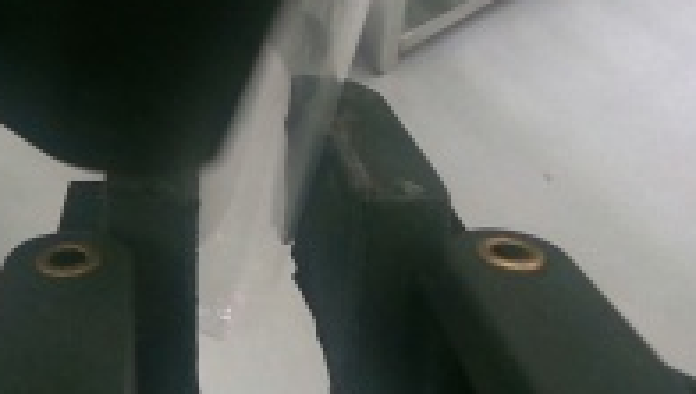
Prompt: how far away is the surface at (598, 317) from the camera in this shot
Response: It's about 0.072 m away.

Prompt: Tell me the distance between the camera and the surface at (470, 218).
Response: Roughly 0.222 m.

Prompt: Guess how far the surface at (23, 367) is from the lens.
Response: 0.057 m or so.

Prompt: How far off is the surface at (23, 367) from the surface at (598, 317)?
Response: It comes to 0.048 m.

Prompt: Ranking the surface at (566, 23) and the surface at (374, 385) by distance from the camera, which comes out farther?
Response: It's the surface at (566, 23).

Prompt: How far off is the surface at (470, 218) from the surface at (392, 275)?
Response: About 0.143 m, straight-line.

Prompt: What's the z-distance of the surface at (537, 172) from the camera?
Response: Roughly 0.232 m.

